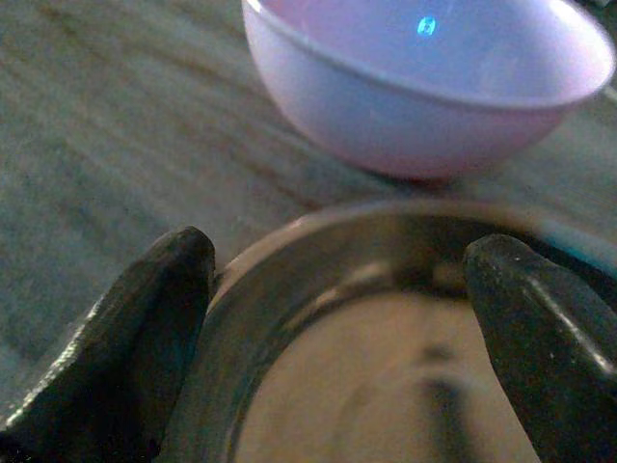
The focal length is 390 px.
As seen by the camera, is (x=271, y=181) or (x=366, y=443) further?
(x=271, y=181)

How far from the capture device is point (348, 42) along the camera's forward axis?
187 millimetres

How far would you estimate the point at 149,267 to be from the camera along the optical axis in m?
0.071

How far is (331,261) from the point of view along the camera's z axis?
0.407 ft

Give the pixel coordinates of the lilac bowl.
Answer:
(424, 97)

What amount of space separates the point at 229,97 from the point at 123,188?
0.072 meters

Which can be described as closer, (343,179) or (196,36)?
(343,179)

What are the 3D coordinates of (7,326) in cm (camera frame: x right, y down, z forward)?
(-8.2, 2.7, 10.7)

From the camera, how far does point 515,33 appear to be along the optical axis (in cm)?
17.4

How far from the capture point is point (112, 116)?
168mm

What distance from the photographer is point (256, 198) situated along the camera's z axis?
0.489 feet

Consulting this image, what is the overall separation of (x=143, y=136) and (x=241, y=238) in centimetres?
6.8

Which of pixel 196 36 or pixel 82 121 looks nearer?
pixel 82 121

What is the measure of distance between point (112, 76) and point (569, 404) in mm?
210

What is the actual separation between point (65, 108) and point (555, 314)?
19.1 cm

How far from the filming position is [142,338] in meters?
0.062

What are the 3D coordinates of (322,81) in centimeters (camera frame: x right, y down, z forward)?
(0.4, -4.1, 11.0)

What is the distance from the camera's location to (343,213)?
0.127m
